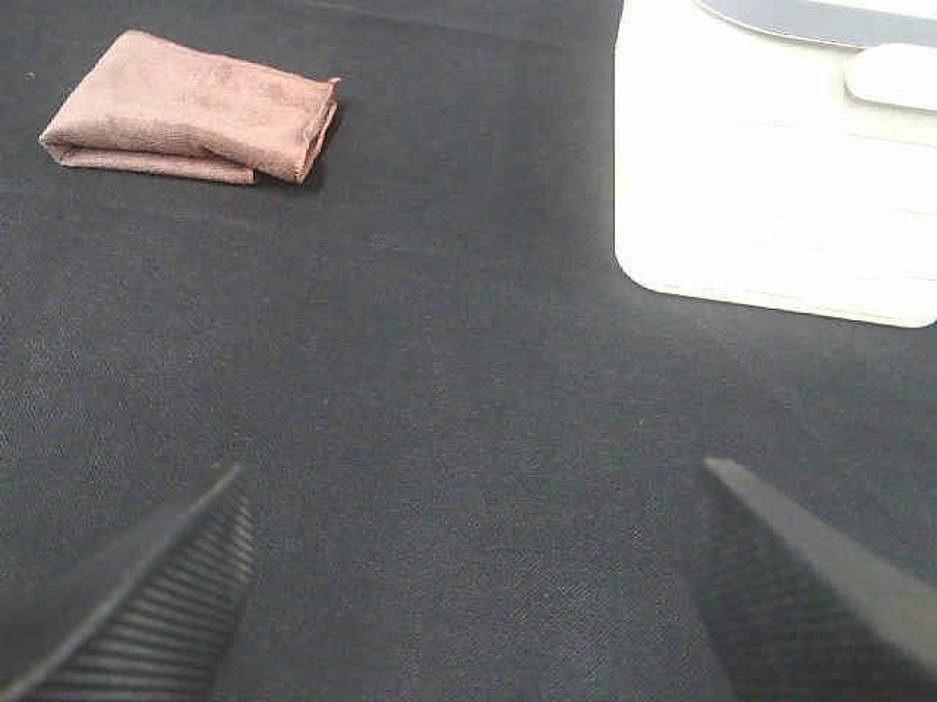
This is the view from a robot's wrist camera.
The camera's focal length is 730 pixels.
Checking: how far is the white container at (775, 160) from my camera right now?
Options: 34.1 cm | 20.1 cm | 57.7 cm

34.1 cm

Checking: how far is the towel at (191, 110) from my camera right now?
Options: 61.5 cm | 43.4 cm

43.4 cm

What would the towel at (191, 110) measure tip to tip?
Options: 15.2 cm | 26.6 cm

15.2 cm

